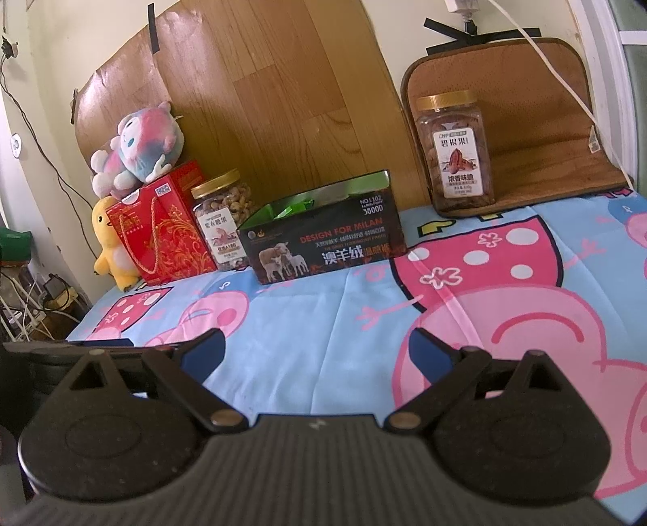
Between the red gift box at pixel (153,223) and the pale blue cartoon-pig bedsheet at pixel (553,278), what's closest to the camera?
the pale blue cartoon-pig bedsheet
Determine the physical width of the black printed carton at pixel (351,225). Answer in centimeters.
19.6cm
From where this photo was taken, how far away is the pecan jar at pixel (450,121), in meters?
0.340m
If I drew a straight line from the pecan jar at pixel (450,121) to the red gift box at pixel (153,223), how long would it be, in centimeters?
49.1cm
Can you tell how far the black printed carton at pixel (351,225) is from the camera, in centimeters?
34.1cm
